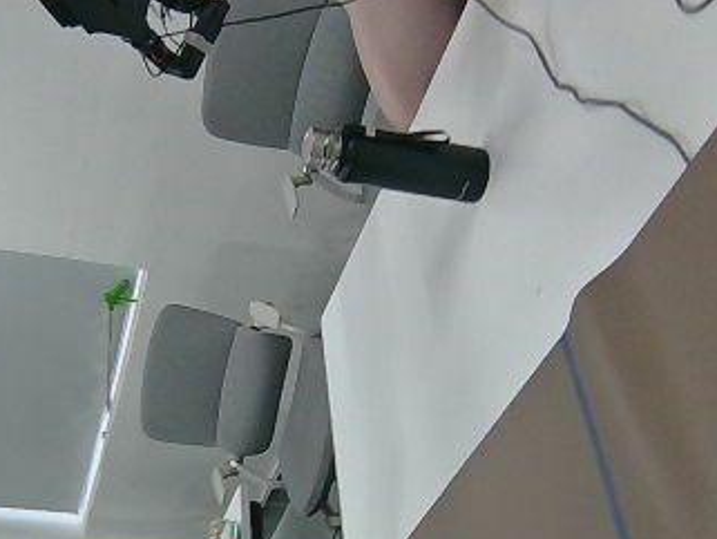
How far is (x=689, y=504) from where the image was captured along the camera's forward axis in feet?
2.26

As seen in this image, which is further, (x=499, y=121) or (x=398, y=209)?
(x=398, y=209)

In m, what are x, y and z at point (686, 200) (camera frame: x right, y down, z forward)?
(0.225, -0.047, 0.744)

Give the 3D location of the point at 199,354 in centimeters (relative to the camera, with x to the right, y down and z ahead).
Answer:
(-48.4, 25.8, 311.7)

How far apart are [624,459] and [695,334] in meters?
0.11

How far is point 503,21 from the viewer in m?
1.32

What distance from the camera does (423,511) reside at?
133.3 cm

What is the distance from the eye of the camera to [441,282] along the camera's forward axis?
1.40 meters

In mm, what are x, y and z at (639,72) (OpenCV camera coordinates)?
(264, -184, 1023)

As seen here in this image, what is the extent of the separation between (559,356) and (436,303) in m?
0.53

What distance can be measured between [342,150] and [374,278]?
1.398 ft

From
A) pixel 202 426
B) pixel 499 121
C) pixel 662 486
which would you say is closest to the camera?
pixel 662 486

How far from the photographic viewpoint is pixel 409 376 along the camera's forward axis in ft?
4.74

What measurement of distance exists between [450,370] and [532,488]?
448 millimetres

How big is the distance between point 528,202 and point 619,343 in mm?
426

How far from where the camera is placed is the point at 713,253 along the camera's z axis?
2.326 feet

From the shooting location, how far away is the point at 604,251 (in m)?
1.03

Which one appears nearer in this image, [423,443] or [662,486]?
[662,486]

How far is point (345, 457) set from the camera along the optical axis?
1.65 metres

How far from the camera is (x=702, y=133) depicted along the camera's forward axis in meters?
0.92

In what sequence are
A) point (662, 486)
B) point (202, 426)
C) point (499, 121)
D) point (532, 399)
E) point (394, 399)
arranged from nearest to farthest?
point (662, 486), point (532, 399), point (499, 121), point (394, 399), point (202, 426)

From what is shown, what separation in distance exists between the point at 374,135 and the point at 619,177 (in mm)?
334
